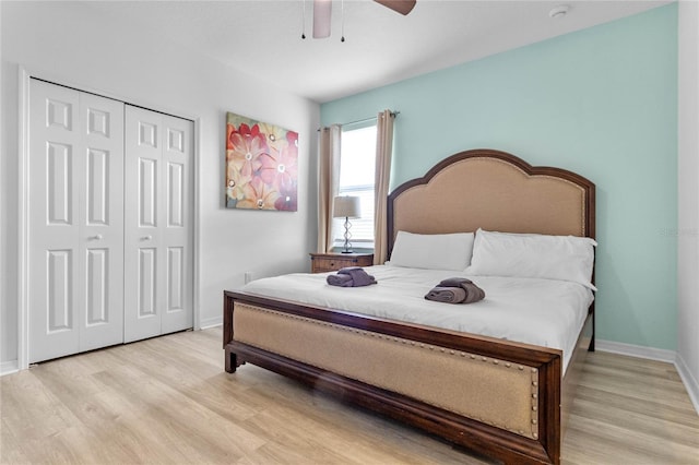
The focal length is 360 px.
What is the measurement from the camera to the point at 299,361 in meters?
2.12

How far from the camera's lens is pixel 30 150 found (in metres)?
2.49

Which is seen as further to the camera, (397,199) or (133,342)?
(397,199)

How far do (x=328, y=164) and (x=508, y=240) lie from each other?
2.48 m

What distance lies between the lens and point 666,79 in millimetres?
2715

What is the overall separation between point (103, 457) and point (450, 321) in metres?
1.57

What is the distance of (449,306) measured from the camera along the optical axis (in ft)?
5.61

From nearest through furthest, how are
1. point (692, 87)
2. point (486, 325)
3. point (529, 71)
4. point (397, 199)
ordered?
point (486, 325) → point (692, 87) → point (529, 71) → point (397, 199)

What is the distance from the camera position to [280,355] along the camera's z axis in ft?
7.32

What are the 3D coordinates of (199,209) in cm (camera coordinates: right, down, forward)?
(-146, -23, 353)

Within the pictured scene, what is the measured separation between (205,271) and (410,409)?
2.64m

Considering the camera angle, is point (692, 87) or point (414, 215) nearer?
point (692, 87)

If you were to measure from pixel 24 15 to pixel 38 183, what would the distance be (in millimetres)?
1135

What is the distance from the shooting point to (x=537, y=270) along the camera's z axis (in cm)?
270

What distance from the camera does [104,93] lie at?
2859mm

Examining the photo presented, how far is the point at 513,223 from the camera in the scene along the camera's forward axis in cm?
327

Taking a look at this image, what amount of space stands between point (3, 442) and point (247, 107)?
130 inches

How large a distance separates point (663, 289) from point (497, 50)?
2443mm

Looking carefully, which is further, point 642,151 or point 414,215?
point 414,215

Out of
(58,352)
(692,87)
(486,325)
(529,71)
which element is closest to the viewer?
(486,325)

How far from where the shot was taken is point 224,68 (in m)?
3.72

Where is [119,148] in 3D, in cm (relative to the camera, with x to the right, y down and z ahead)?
(-188, -68, 298)

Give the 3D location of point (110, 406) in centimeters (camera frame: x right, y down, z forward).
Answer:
(-128, 94, 196)
